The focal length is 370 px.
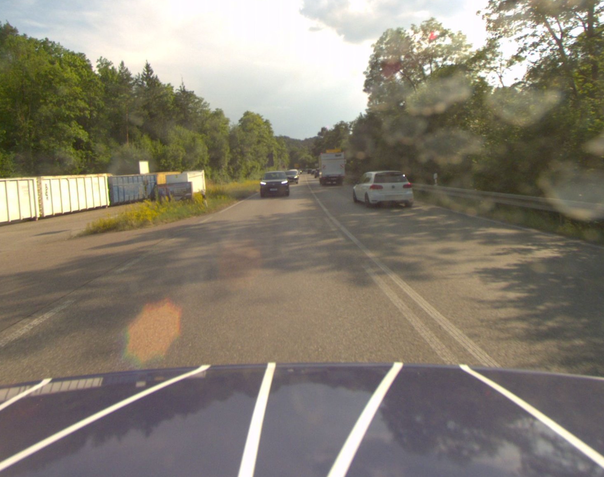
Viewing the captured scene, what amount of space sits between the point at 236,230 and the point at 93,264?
4082 mm

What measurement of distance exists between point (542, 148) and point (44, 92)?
4813 cm

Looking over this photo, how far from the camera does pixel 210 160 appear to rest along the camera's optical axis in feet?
167

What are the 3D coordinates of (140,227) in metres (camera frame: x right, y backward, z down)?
(-5.88, -13.20, -0.40)

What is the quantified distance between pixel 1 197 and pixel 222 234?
16123 mm

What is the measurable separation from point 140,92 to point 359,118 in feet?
98.1

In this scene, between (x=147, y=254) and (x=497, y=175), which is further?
(x=497, y=175)

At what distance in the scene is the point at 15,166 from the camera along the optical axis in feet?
119

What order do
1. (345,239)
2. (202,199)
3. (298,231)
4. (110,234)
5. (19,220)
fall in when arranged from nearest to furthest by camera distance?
1. (345,239)
2. (298,231)
3. (110,234)
4. (202,199)
5. (19,220)

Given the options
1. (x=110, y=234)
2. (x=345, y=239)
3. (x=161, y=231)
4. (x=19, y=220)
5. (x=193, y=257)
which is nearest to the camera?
(x=193, y=257)

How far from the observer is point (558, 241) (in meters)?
8.46

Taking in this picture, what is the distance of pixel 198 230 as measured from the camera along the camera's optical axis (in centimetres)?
1119

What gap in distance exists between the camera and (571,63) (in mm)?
15988

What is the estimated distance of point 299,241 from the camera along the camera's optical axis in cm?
896

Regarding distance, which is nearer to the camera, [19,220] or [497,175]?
[497,175]

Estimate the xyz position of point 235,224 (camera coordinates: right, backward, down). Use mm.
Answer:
(-2217, -12114, -489)

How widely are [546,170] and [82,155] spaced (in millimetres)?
45132

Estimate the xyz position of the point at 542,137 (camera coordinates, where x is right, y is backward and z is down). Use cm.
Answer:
(762, -1229, -329)

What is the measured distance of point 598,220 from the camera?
833 centimetres

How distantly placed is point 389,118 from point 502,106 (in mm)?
7822

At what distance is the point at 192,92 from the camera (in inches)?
2570

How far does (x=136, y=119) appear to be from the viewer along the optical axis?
47119 mm

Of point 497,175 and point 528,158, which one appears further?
point 497,175
